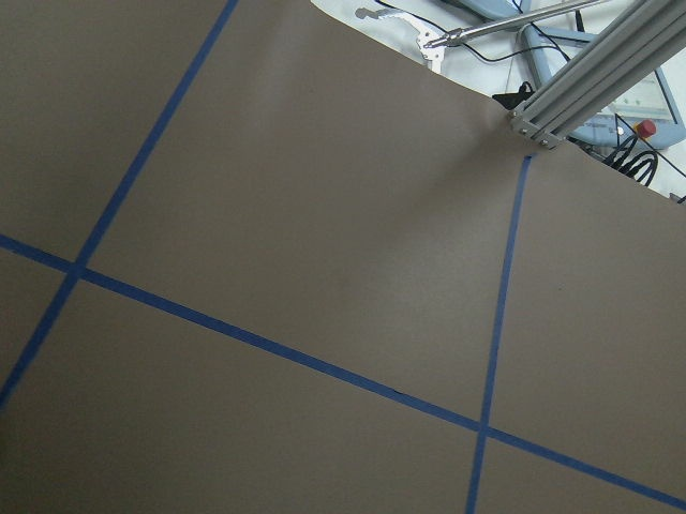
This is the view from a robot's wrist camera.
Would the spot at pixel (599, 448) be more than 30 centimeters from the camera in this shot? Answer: yep
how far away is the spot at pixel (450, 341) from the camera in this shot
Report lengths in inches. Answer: 20.2
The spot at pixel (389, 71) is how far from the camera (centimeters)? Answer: 60.3
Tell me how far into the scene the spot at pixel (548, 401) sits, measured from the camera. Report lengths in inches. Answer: 20.8
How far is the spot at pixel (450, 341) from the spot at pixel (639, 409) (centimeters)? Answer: 24.7
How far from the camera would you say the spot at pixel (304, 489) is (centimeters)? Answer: 42.0
